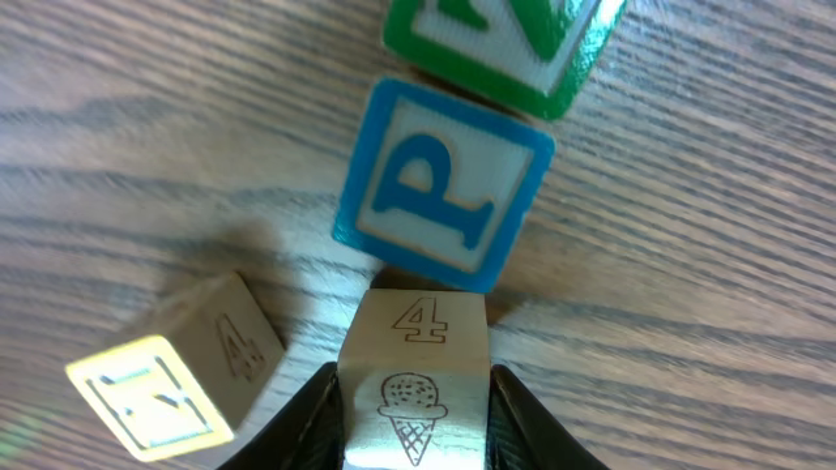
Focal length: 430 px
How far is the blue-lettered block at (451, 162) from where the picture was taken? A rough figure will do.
7 centimeters
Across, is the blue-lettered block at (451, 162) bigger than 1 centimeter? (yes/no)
Yes
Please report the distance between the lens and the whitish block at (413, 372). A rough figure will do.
9 centimeters
